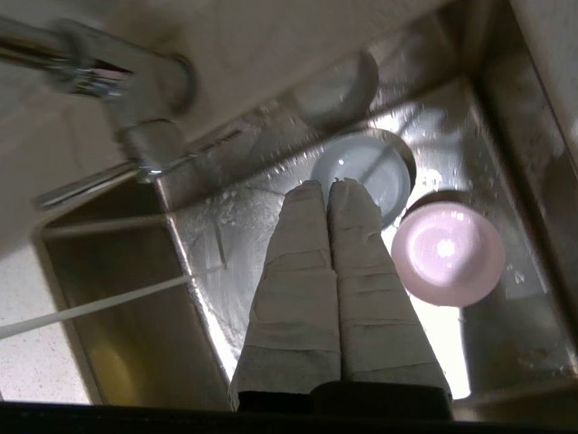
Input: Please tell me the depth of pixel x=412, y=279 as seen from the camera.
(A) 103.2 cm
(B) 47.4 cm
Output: (B)
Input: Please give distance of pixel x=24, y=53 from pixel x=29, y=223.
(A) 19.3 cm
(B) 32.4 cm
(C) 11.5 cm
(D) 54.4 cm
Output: (B)
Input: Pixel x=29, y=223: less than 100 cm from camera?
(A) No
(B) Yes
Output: (B)
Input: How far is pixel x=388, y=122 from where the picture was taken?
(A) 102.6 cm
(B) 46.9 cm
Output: (B)
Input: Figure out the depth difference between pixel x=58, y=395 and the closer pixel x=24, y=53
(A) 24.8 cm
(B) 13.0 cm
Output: (A)
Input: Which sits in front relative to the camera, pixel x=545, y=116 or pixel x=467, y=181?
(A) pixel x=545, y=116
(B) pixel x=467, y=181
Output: (A)
